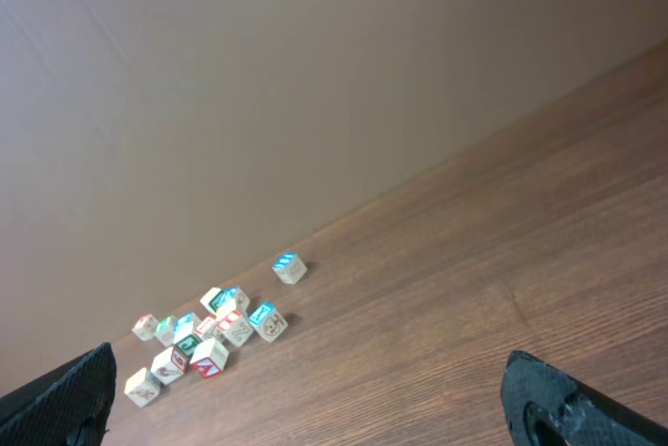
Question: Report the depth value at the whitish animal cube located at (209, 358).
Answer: Roughly 0.46 m.

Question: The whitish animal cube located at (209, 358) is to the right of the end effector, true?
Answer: No.

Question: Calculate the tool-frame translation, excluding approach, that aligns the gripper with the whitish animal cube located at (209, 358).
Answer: Left: 0.12 m, down: 0.27 m.

